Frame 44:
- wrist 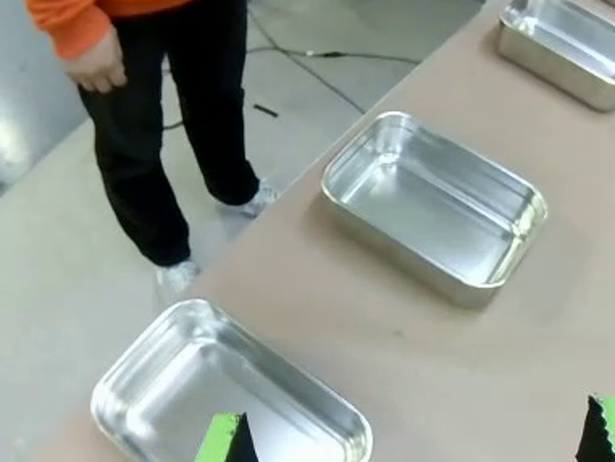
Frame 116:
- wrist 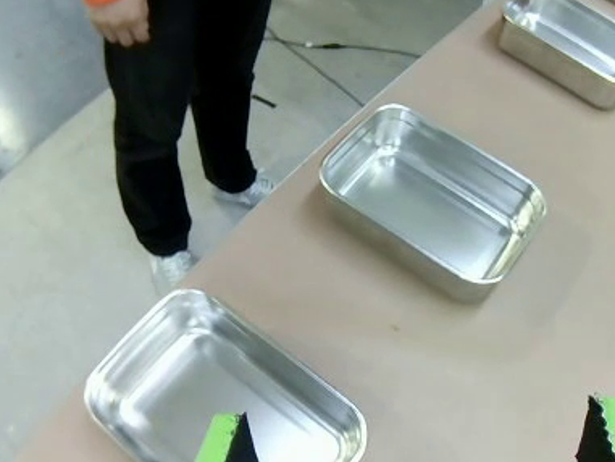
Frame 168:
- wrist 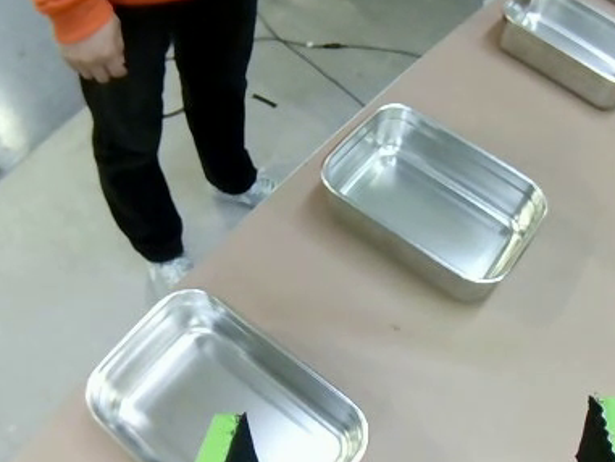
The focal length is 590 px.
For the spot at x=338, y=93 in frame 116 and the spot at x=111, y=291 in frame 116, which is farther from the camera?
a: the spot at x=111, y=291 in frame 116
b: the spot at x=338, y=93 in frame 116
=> b
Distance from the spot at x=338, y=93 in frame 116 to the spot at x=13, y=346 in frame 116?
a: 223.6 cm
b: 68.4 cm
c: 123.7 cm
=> c
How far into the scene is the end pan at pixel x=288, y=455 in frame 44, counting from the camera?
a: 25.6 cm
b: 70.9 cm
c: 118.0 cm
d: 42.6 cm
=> d
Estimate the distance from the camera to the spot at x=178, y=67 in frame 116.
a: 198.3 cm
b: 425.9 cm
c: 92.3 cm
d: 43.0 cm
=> c
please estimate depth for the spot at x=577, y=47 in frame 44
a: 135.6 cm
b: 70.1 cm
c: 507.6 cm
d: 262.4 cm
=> b
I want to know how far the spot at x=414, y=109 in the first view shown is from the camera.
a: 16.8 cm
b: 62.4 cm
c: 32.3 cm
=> b
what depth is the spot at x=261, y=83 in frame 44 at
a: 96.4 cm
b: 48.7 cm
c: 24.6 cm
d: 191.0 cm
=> d
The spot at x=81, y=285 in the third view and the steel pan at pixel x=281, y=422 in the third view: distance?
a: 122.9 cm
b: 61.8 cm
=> a
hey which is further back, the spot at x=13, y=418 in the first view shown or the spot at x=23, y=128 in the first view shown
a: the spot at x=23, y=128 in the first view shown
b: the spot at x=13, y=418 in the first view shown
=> a
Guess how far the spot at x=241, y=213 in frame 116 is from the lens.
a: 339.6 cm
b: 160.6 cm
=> b
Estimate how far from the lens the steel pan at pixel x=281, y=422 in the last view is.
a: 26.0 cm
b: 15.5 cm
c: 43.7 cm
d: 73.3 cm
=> c
